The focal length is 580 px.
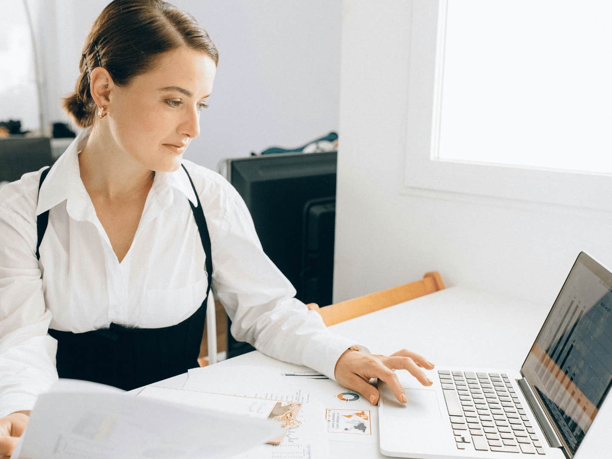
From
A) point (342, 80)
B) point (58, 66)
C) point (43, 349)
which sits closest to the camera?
point (43, 349)

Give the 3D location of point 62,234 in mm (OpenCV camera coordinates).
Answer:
(-469, 10, 1091)

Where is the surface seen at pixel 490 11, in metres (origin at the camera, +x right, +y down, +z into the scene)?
(0.47, -0.55, 1.51)

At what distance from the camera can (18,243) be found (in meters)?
1.03

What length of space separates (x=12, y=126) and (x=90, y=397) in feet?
13.0

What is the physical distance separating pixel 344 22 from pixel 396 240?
66cm

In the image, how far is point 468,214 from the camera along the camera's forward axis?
1.55 meters

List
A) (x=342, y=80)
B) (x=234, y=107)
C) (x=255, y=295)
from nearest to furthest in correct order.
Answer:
(x=255, y=295), (x=342, y=80), (x=234, y=107)

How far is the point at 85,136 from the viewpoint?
123 centimetres

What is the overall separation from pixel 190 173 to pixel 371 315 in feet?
1.73

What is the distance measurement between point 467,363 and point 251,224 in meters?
0.52

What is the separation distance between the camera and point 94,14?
4.04 metres

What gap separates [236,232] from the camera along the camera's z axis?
1222mm

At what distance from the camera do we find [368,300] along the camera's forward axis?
1.41m

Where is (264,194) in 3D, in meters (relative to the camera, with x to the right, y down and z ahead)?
(-0.11, -0.10, 1.60)

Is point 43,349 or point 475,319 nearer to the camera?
point 43,349

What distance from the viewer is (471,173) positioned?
1.51m

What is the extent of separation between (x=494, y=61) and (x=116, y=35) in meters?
0.98

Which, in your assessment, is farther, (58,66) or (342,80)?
(58,66)

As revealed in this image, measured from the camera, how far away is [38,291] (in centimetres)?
103

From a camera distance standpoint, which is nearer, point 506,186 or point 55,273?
point 55,273

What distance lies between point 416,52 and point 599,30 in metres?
0.42

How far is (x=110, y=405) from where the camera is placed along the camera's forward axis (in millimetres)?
542
